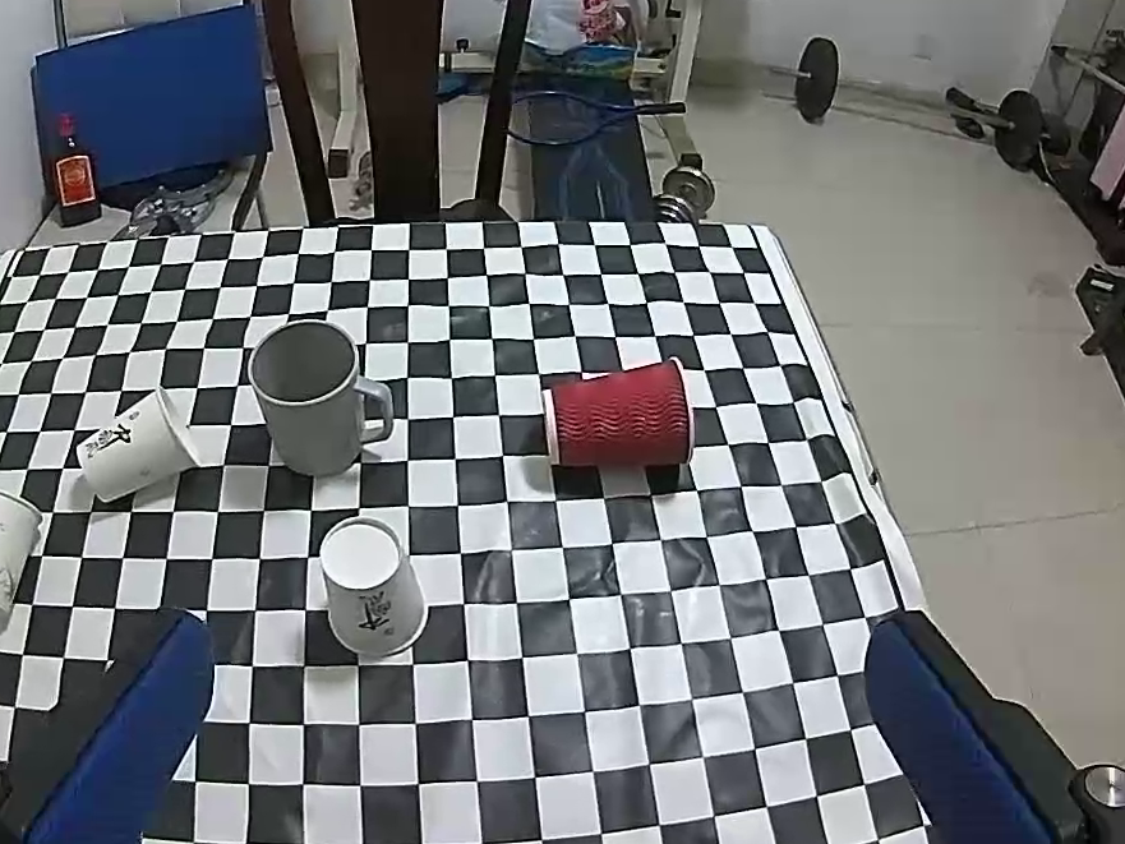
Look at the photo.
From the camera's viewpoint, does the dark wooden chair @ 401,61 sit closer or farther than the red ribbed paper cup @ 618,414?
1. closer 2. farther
2.
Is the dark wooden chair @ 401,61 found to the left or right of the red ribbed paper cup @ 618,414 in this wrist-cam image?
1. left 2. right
1.
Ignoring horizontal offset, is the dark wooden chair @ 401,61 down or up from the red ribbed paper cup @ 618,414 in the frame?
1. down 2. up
2.
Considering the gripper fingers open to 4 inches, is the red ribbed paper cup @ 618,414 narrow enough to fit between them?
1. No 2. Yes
2.
